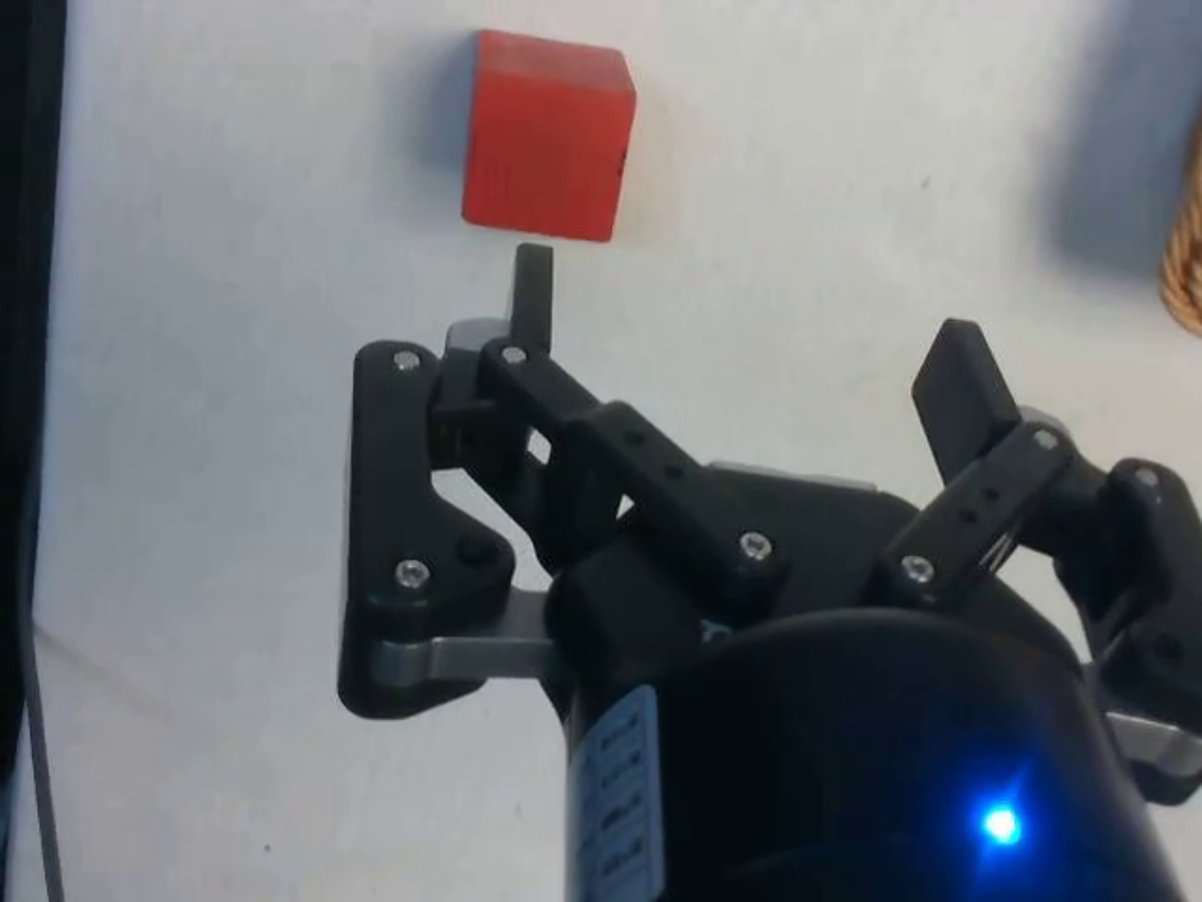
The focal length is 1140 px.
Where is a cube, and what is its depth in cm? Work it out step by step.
Position in the image: (553, 102)
Opposite edges: (469, 124), (625, 149)
Apparent size = sqrt((625 - 469)^2 + (149 - 124)^2) = 158 px
Physical size: about 4.9 cm
Distance from the camera = focal length * physical size / apparent size = 1140 * 4.9 / 158 = 35.4 cm
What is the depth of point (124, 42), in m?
0.381
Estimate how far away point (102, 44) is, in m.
0.381
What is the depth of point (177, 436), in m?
0.465
